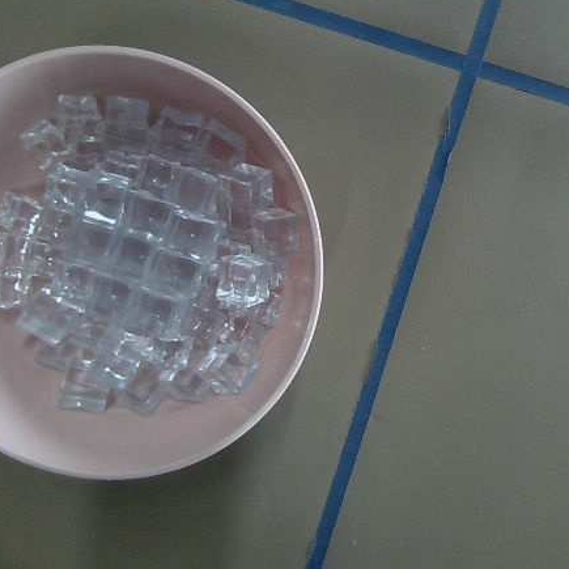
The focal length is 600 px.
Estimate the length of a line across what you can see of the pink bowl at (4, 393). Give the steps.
True span ≈ 20.0 cm
Edge pixels: (136, 50), (136, 476)
Span in pixels = 476 − 50 = 426 px
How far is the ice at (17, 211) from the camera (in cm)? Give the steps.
True span ≈ 2.1 cm
Edge pixels: (10, 232), (23, 196)
Span in pixels = √((23 − 10)² + (232 − 196)²) = 38 px
Depth = focal length × true span / span in pixels = 600 × 2.1 / 38 = 33.2 cm
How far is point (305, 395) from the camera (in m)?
0.38
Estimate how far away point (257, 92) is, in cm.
37.0
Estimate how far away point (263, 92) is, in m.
0.37
